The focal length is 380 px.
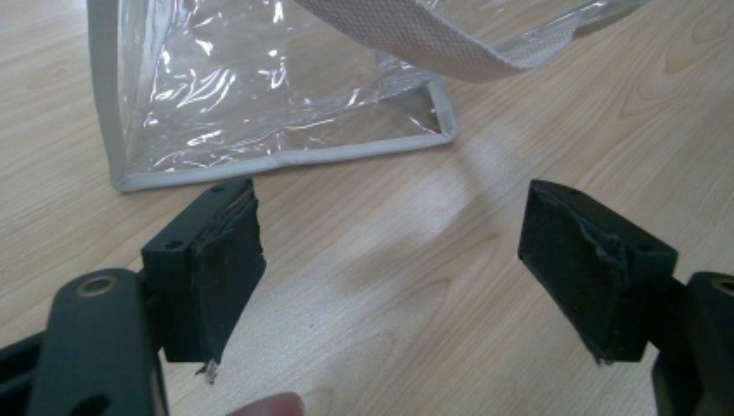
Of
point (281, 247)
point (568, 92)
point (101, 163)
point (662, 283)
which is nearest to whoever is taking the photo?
point (662, 283)

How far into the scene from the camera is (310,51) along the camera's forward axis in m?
0.29

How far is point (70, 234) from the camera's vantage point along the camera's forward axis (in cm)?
19.9

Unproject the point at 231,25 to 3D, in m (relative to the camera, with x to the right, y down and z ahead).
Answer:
(-0.109, -0.147, 0.300)

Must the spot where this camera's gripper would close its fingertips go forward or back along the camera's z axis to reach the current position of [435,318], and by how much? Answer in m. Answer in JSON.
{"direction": "forward", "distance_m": 0.070}

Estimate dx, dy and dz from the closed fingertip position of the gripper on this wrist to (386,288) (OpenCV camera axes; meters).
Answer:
(0.005, 0.044, 0.078)

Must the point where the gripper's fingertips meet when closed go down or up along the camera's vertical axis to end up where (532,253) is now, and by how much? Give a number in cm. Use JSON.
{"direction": "down", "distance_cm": 1.8}

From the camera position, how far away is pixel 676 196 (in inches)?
8.63

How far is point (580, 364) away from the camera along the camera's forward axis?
0.549 ft

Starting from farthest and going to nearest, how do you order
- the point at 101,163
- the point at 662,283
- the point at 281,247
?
the point at 101,163, the point at 281,247, the point at 662,283

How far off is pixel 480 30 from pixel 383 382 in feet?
0.92

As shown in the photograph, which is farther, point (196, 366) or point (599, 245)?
point (196, 366)

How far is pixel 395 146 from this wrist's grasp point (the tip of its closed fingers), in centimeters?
12.9

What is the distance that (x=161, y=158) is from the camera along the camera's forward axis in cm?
22.6

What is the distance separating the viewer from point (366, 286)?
0.611 ft

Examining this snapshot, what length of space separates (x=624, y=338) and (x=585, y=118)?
0.22 m

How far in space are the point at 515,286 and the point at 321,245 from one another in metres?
0.10

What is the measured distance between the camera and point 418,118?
0.810 ft

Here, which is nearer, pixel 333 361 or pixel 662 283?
pixel 662 283

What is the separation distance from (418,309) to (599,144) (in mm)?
166

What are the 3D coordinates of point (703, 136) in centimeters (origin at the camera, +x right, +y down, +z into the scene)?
(22.3, -4.8, 24.7)

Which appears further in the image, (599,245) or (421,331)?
(421,331)

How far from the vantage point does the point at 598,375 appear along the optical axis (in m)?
0.17

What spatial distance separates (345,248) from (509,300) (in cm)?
8.6

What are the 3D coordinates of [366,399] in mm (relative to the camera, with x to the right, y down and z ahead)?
(0, 81, 159)

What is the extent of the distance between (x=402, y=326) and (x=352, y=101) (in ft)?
0.51

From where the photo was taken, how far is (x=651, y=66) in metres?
0.29
